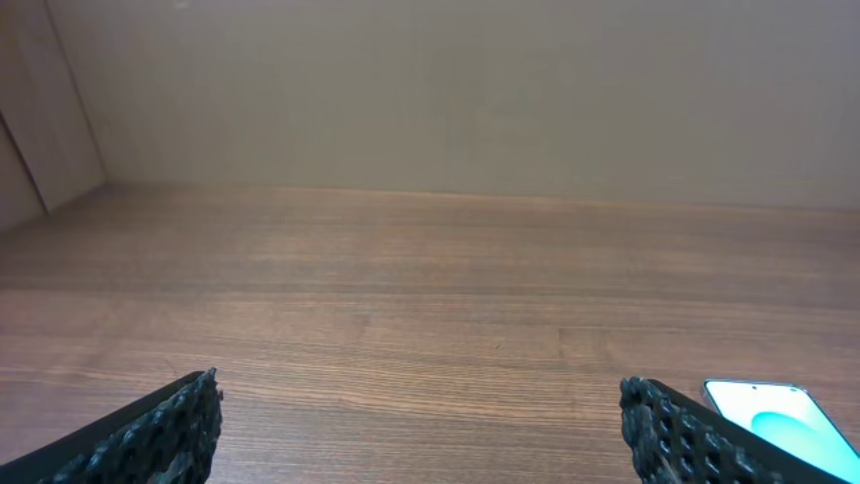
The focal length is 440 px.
Along the gripper's pointing direction, the phone located at (771,409) lies ahead of the fingertips by 6 inches.
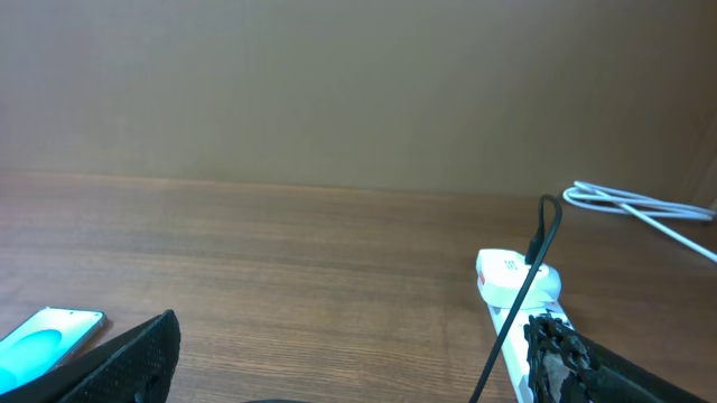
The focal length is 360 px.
Along the gripper's pointing direction, the phone located at (58,329) lies ahead of the fingertips by 7 inches.
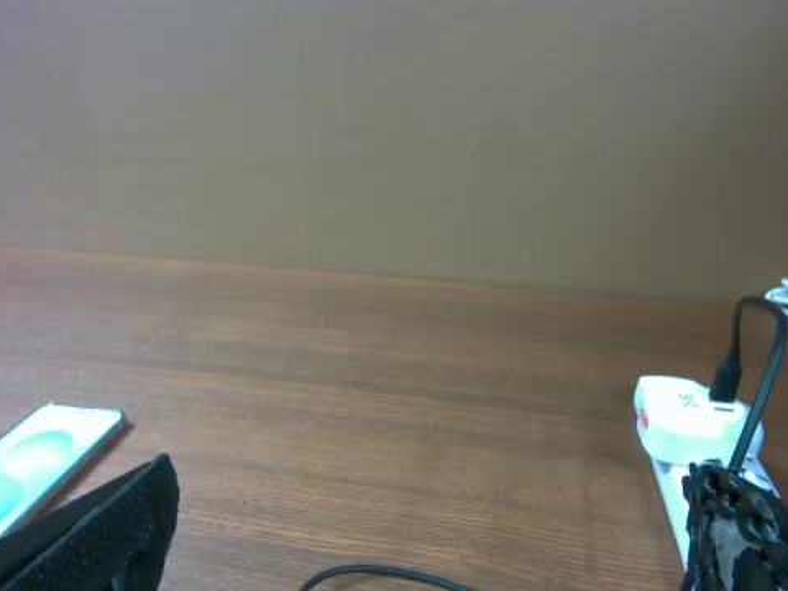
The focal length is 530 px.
Along the gripper's pointing direction, the phone located at (7,483) lies ahead of the fingertips by 7 inches.
